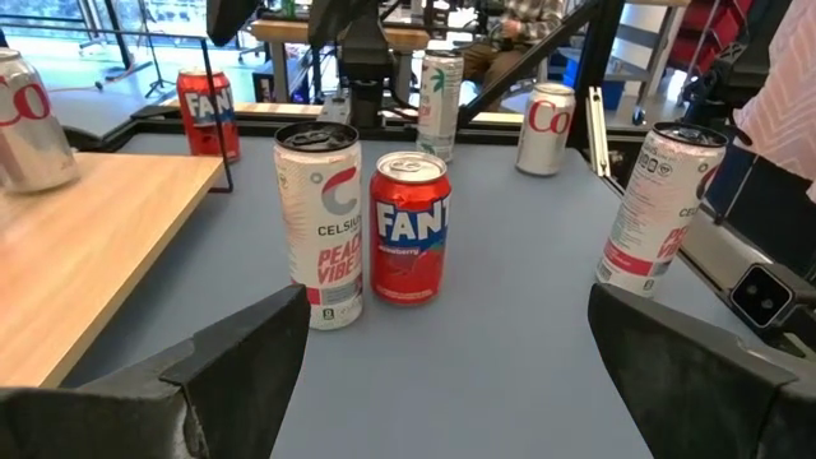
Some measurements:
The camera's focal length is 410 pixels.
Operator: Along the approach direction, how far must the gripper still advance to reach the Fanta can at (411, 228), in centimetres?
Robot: 21.8
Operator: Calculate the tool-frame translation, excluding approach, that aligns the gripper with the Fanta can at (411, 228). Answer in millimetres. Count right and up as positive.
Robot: -11, -54
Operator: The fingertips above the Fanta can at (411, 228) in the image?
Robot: no
